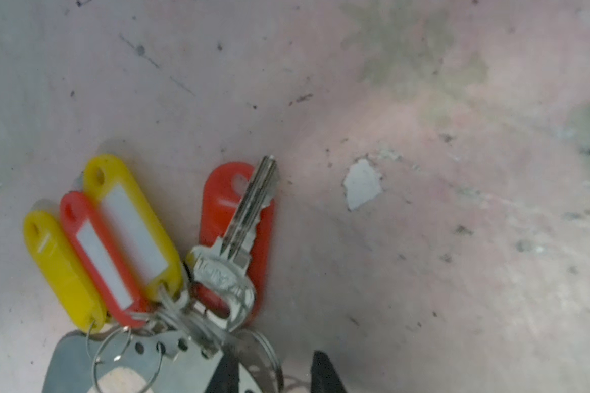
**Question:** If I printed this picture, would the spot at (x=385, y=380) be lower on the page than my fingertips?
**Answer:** yes

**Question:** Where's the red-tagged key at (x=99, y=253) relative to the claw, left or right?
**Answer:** left

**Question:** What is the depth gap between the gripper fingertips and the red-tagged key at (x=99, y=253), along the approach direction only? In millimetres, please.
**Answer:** approx. 28 millimetres

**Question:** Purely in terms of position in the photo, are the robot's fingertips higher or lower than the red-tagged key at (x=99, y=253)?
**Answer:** lower

